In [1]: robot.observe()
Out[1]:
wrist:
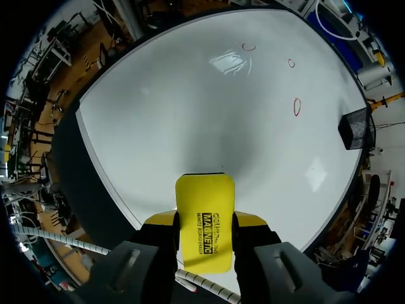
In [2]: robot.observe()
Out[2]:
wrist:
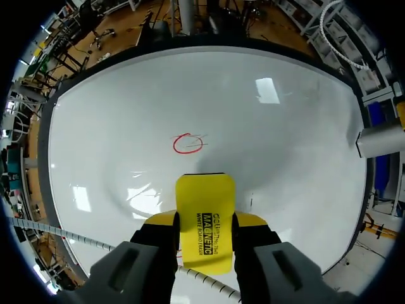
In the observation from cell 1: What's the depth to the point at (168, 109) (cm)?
18.7cm
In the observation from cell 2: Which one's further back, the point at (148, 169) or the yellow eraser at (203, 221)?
The point at (148, 169)
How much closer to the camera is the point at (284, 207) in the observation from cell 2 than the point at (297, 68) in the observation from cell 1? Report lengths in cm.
4.0cm
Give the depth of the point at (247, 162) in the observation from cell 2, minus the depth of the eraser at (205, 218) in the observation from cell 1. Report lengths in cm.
7.0cm
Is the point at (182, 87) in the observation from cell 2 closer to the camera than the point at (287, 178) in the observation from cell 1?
Yes
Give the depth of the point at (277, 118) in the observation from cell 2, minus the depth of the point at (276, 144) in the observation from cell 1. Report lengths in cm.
-2.6cm
